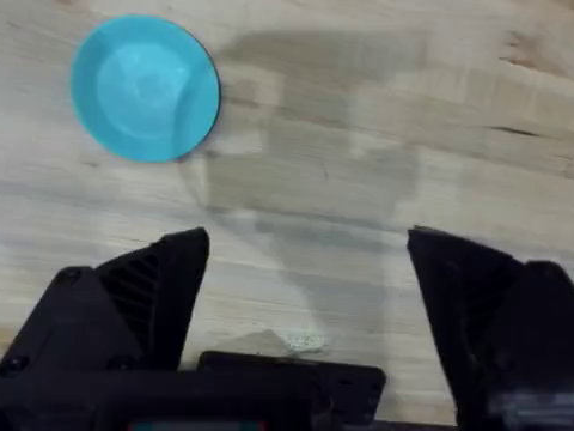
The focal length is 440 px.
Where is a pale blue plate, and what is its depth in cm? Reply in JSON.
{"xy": [145, 76], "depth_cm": 35.3}
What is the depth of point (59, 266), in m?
0.393
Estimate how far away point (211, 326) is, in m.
0.434
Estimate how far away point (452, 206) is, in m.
0.434
